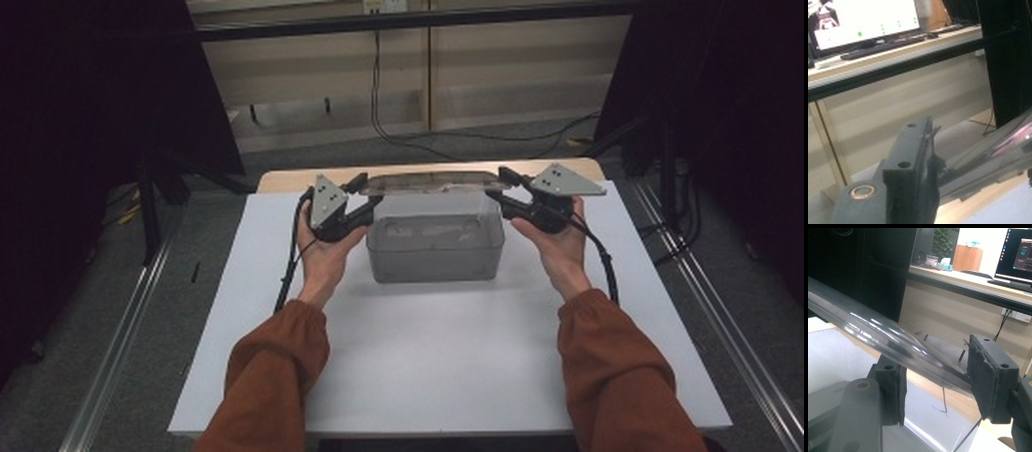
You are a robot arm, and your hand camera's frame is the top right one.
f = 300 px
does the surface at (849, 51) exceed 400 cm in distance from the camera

no

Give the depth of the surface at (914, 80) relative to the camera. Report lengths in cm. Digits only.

153.4

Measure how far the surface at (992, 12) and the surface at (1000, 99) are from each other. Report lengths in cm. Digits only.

39.1

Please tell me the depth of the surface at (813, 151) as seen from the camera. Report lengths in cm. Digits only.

131.9

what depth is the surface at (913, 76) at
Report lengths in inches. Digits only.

60.1

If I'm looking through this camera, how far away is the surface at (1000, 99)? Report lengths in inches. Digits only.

54.6

